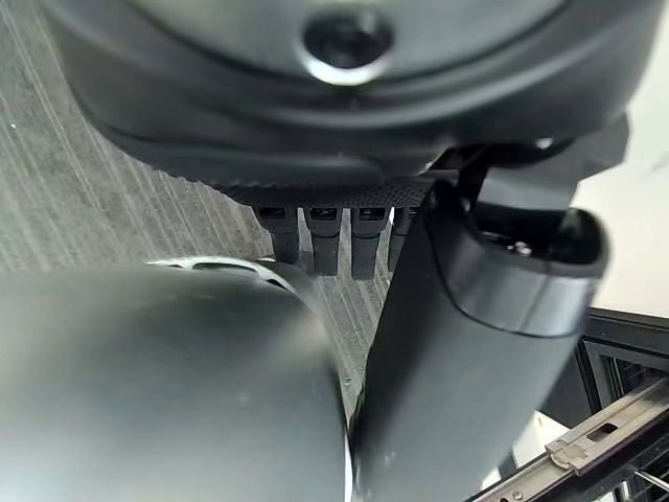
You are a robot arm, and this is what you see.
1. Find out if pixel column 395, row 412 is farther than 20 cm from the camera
no
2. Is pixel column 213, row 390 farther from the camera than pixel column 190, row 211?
no
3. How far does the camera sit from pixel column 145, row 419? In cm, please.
roughly 6.2 cm
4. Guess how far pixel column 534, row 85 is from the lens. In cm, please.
roughly 4.7 cm
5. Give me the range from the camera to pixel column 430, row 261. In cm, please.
roughly 6.1 cm
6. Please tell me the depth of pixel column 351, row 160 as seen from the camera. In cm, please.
roughly 5.9 cm
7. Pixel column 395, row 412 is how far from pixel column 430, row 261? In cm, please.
roughly 4.2 cm
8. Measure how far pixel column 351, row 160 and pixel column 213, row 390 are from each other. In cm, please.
roughly 5.9 cm
